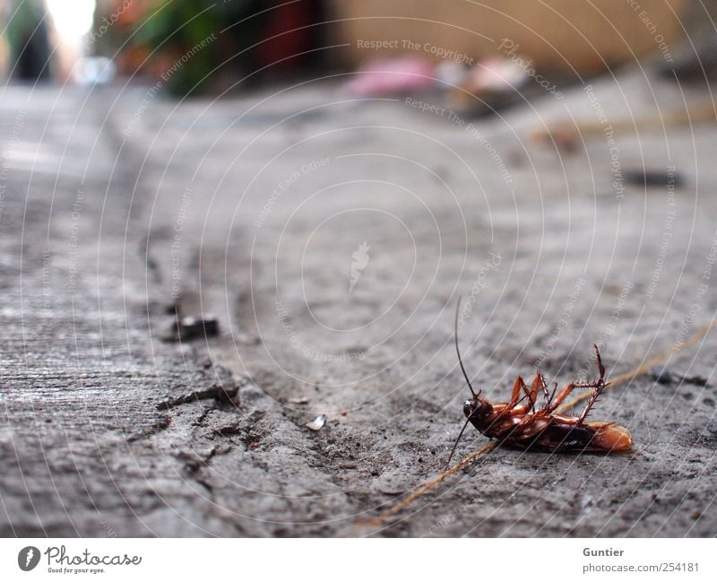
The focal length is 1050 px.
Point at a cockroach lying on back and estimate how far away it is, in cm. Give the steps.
Location: (543, 419)
Endpoints: (466, 403), (629, 435)
Span in the image = sqrt((629 - 466)**2 + (435 - 403)**2) = 166 px
Real span ~ 3.6 cm
Distance from the camera = focal length * real span / span in the image = 1050 * 3.6 / 166 = 22.8 cm
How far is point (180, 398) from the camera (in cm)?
24.3
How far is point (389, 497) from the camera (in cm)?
21.5
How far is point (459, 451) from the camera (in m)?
0.23
